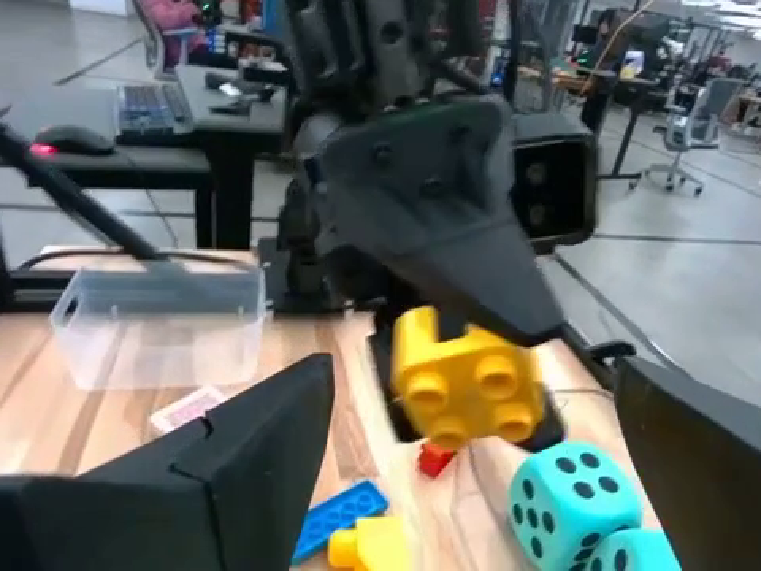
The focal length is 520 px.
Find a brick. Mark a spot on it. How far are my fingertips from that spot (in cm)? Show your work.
Where the fingertips would meet: at (478, 375), depth ≈ 10.9 cm
Brick: at (460, 373), depth ≈ 11.9 cm
Forward = object depth − fingertip depth = 11.9 − 10.9 = 1.0 cm
Right of the fingertips ≈ -0.3 cm
Down from the fingertips ≈ 0.1 cm
Distance = √(forward² + right² + down²) = √(1.0² + (-0.3)² + 0.1²) = 1.0 cm
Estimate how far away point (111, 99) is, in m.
1.16
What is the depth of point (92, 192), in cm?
103.2
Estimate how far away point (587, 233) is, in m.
0.23
